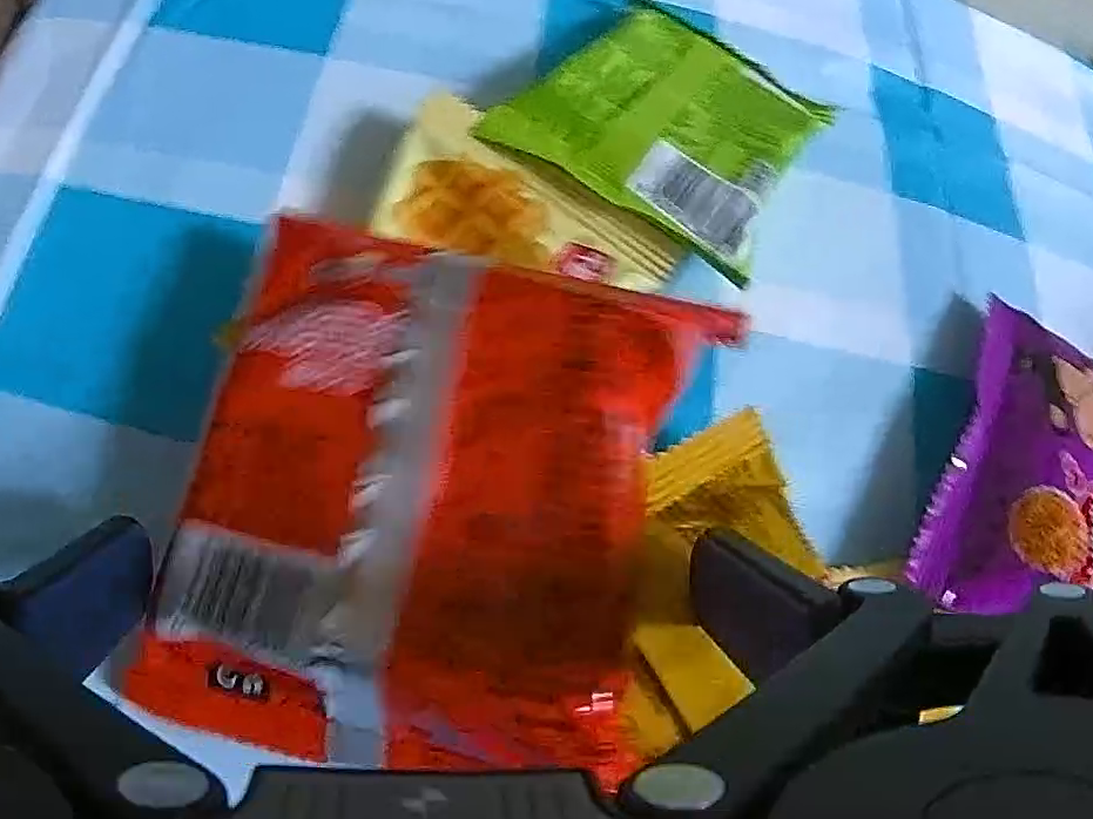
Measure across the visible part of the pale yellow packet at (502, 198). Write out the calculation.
Actual span ≈ 6.8 cm
Edge pixels: (396, 156), (675, 267)
Span in pixels = √((675 - 396)² + (267 - 156)²) = 300 px
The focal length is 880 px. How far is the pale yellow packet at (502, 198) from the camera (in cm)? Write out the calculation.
Distance from the camera = focal length · actual span / span in pixels = 880 · 6.8 / 300 = 19.9 cm
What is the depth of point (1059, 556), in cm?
15.2
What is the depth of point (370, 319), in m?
0.15
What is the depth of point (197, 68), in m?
0.22
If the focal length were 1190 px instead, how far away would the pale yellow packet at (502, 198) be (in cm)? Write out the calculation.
Distance from the camera = focal length · actual span / span in pixels = 1190 · 6.8 / 300 = 27.0 cm
